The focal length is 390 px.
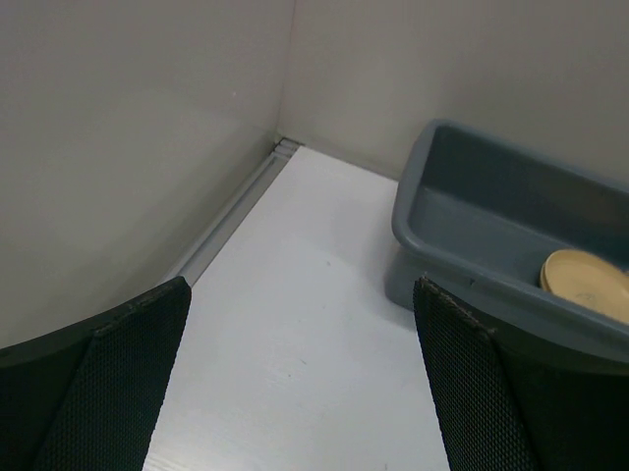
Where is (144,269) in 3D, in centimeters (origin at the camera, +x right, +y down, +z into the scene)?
(-22.7, 4.0, 51.5)

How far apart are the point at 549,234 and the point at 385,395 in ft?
1.648

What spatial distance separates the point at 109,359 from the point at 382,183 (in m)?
0.715

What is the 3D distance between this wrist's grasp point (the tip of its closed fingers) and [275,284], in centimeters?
40.1

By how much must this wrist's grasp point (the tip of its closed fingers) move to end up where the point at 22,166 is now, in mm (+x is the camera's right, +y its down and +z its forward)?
(-215, -72, 139)

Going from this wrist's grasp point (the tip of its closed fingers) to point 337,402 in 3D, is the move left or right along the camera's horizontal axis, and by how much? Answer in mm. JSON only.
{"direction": "right", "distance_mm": 33}

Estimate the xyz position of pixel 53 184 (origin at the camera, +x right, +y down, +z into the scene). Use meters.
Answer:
(-0.222, -0.046, 0.324)

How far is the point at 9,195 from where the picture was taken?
288 mm

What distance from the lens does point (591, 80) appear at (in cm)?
58.8

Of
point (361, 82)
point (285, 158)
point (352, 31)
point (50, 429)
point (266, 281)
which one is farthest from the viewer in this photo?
point (285, 158)

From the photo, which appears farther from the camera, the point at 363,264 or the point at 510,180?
the point at 510,180

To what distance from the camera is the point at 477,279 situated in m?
0.438

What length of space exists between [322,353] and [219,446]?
0.158 meters

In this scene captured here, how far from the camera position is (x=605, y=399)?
0.164ft

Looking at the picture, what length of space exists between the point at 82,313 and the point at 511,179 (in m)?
0.708

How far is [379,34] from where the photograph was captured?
2.093 feet

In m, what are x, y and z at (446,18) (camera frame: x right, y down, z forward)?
(0.205, -0.343, 0.592)

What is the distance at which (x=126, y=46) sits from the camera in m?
0.338

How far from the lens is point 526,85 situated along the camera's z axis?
0.621 metres

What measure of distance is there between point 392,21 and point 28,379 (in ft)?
2.267

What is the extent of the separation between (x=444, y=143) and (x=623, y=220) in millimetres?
346

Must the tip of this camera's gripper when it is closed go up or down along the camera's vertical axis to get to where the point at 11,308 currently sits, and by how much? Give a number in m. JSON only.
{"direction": "down", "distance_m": 0.045}

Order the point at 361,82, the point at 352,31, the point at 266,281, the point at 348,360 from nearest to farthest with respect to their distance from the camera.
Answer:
1. the point at 348,360
2. the point at 266,281
3. the point at 352,31
4. the point at 361,82

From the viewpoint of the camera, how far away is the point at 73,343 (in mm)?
83

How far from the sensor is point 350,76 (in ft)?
2.289

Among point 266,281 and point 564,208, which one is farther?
point 564,208

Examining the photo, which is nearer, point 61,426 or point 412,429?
point 61,426
